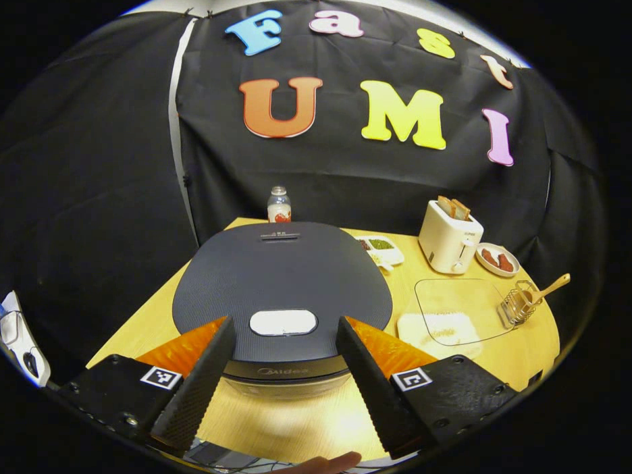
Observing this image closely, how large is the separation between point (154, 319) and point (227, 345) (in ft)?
1.046

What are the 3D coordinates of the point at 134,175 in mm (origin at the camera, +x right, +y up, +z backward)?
(-625, 250, -520)

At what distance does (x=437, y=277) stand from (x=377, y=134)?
56.0 cm

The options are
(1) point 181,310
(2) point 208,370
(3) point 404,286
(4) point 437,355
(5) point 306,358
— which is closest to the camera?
(2) point 208,370

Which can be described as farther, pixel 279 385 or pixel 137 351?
pixel 137 351

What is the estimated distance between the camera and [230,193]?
0.790 m

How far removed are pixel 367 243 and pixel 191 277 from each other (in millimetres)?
550

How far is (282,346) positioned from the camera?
13.1 centimetres

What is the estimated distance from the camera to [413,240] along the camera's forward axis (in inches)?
27.44

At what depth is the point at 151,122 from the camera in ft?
1.643

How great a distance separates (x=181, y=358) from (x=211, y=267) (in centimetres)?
13.6

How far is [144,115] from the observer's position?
0.459 metres

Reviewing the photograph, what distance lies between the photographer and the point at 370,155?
69.8 centimetres

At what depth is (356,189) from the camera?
751mm

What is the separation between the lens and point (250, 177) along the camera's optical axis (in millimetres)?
744

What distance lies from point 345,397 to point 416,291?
1.040ft

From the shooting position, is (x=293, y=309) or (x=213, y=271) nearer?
(x=293, y=309)

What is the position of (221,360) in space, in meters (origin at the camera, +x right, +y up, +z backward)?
(-0.054, -0.084, -0.099)

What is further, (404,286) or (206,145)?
(206,145)

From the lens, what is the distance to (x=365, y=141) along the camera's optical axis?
0.675 m

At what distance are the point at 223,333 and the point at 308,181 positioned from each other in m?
0.697

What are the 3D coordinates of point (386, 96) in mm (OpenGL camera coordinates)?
(269, 568, -586)

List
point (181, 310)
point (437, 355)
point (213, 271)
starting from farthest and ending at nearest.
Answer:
point (437, 355), point (213, 271), point (181, 310)
